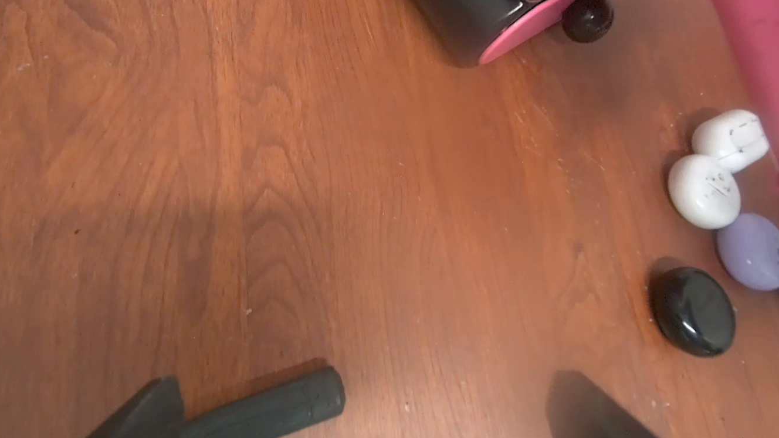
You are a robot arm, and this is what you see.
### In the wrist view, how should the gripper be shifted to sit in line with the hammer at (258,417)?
Just 45 millimetres left and 72 millimetres down.

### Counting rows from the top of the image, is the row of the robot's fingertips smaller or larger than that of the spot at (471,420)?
The row number is smaller for the robot's fingertips.

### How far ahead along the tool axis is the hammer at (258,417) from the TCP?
Around 38 millimetres to go.

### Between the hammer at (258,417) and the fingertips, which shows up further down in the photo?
The hammer at (258,417) is further down in the photo.

